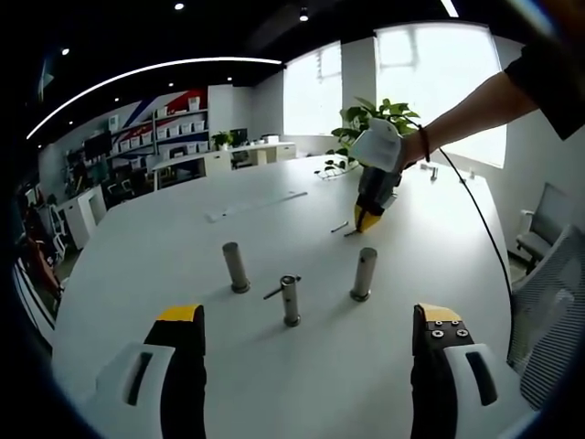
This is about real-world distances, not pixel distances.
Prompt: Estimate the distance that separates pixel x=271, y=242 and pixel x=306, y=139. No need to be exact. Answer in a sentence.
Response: My estimate is 365 cm.

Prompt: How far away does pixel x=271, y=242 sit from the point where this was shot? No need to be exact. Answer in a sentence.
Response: The depth is 33 cm.

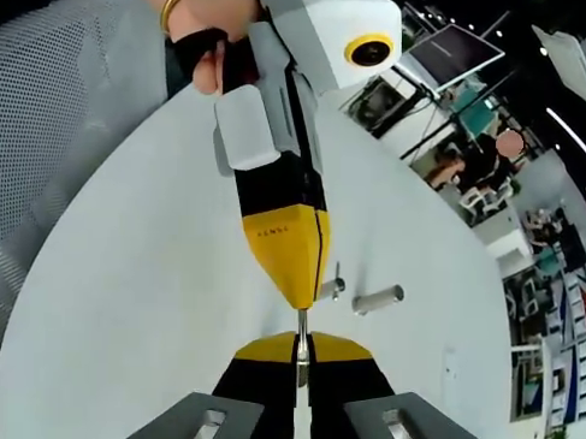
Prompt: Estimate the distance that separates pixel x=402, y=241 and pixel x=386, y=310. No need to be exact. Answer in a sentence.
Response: My estimate is 15 cm.

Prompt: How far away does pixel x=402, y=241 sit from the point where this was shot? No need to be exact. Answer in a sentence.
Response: The depth is 42 cm.

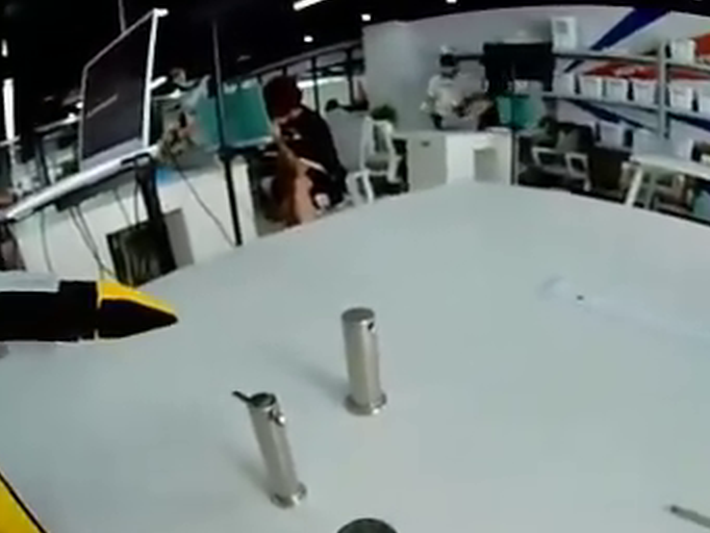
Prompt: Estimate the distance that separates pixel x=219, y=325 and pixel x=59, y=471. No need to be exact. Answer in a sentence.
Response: My estimate is 20 cm.

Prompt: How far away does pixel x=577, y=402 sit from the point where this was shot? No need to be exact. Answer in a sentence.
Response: The depth is 25 cm.

